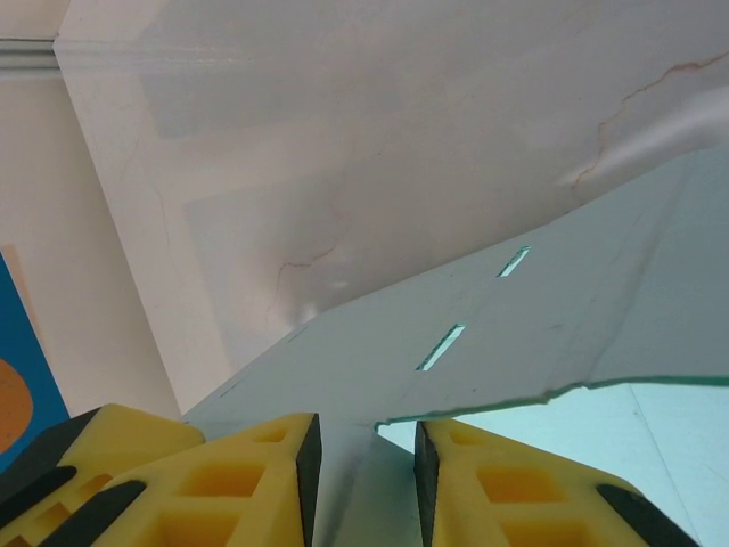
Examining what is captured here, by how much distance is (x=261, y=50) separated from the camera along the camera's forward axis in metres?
0.264

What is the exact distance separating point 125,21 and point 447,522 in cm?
46.3

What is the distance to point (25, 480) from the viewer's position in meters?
0.125

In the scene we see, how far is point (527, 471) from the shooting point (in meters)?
0.069

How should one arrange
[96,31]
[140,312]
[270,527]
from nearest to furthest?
[270,527]
[96,31]
[140,312]

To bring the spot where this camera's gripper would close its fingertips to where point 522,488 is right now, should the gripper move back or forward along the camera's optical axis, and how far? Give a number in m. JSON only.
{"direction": "back", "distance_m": 0.023}

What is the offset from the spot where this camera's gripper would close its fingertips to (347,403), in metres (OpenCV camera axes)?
(-0.005, 0.001, 0.025)

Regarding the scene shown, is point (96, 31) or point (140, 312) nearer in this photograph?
point (96, 31)

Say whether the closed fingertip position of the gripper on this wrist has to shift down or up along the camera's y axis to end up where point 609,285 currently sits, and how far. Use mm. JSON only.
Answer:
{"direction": "up", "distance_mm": 31}

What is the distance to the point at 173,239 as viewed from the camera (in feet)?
1.546

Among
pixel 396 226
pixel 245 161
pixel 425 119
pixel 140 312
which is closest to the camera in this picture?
pixel 425 119

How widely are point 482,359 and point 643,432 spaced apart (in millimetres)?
118

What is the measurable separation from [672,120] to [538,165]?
44 mm

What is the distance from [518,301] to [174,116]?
13.99 inches

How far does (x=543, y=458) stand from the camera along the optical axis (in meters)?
0.070

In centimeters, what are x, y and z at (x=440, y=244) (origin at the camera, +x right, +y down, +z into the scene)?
(3.7, -1.4, 21.4)

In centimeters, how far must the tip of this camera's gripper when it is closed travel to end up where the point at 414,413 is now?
1.0

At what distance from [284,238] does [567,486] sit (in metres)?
0.270

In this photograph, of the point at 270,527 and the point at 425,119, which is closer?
the point at 270,527

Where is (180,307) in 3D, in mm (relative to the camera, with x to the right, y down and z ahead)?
(-213, 39, 524)

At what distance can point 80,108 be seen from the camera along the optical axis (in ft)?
1.851

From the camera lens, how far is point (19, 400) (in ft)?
1.974

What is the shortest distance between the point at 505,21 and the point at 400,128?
0.210ft

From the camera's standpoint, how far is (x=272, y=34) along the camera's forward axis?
253mm

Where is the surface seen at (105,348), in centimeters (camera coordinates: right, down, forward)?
(-38.6, 11.2, 66.8)

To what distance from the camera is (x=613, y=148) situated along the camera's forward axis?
14.8cm

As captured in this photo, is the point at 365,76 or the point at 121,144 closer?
the point at 365,76
